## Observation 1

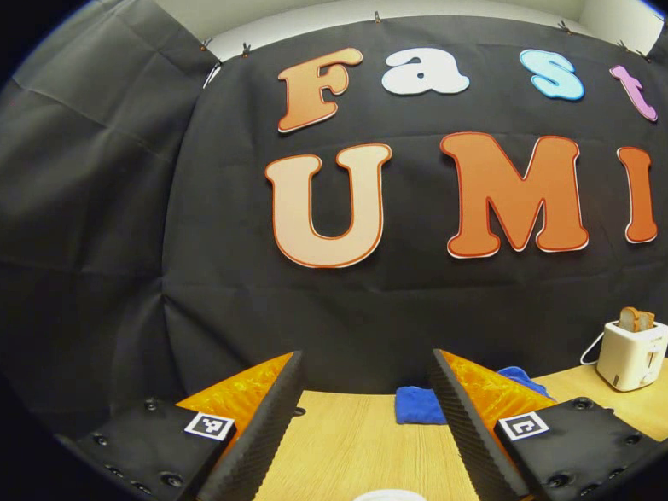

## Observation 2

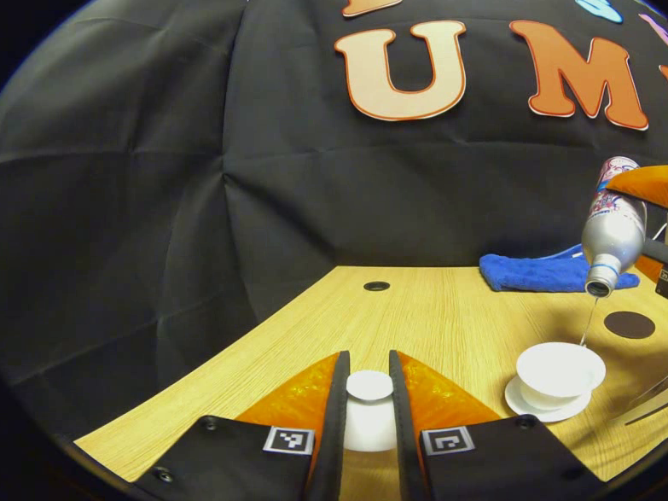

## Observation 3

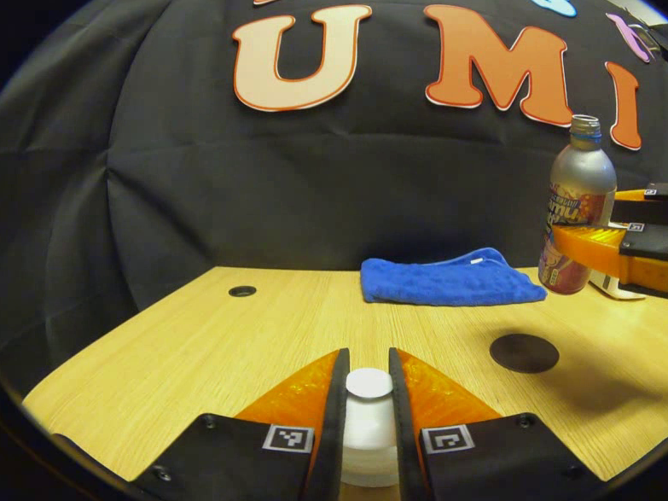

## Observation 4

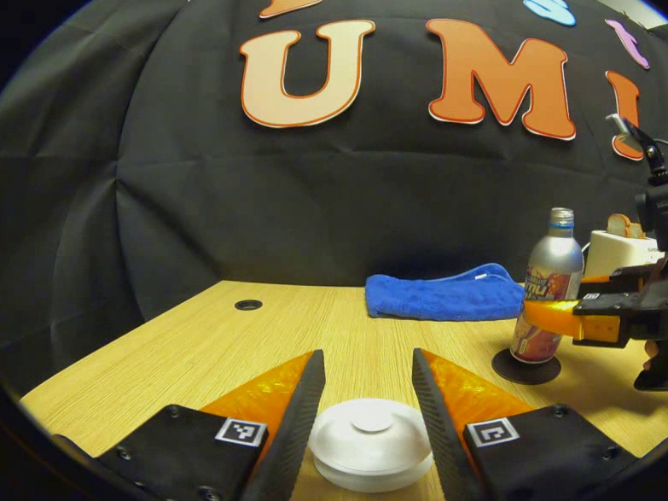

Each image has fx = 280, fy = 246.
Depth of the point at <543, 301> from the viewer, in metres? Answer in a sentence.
From the viewpoint of this photo, the point at <543, 301> is 0.207 metres away.
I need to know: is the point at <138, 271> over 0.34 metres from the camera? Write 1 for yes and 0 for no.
1
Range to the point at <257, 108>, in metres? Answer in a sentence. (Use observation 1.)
The distance from the camera to the point at <257, 108> is 0.692 metres.
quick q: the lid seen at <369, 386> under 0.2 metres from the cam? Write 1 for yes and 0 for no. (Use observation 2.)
1
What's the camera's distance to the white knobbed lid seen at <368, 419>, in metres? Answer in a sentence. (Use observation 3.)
The distance from the camera to the white knobbed lid seen at <368, 419> is 0.090 metres.
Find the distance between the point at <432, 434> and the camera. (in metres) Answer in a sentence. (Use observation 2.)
Seen from the camera, the point at <432, 434> lies at a depth of 0.061 metres.
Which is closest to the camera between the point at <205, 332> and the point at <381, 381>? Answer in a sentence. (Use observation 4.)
Between the point at <205, 332> and the point at <381, 381>, the one closer to the camera is the point at <381, 381>.
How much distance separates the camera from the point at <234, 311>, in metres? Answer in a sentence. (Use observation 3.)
Measured from the camera, the point at <234, 311> is 0.437 metres away.
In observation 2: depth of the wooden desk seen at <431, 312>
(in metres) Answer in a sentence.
By my estimate, the wooden desk seen at <431, 312> is 0.422 metres from the camera.
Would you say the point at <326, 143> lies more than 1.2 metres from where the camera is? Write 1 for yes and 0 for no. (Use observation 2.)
0
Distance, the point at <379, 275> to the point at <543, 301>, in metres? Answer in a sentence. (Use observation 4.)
Measured point to point, the point at <379, 275> and the point at <543, 301> are 0.401 metres apart.
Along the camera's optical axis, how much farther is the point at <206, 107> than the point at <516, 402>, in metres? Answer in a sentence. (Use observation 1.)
Seen from the camera, the point at <206, 107> lies further off than the point at <516, 402> by about 0.648 metres.
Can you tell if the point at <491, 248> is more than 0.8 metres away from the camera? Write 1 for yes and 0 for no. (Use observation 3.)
0
